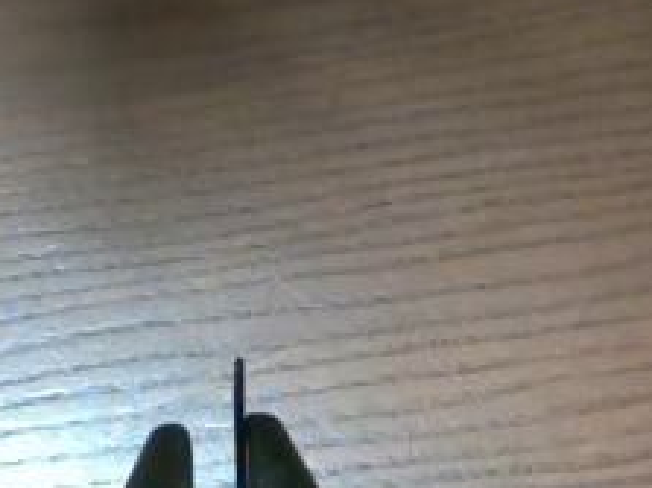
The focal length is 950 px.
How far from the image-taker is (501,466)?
0.190 meters

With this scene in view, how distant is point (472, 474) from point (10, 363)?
3.51 inches

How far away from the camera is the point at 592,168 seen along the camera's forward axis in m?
0.185

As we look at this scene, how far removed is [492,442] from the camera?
18.9cm

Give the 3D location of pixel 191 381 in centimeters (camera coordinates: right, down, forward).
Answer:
(-2.5, 2.5, 17.6)

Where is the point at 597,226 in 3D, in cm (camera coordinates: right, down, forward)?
(5.0, -0.4, 18.7)

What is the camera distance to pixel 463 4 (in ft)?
0.580

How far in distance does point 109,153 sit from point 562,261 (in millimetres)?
87

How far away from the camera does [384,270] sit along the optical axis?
18.0 centimetres

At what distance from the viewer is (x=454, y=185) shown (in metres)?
0.181

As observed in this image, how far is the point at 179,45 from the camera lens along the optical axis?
0.168 metres

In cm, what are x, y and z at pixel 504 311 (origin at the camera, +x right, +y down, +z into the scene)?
(3.3, 1.2, 18.6)

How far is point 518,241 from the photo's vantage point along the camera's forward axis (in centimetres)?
18.5

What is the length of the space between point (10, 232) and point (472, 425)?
3.68 inches

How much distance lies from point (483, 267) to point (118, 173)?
0.230ft

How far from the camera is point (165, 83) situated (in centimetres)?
16.8

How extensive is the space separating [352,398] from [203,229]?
42 millimetres

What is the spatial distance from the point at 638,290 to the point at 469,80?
5.2 centimetres
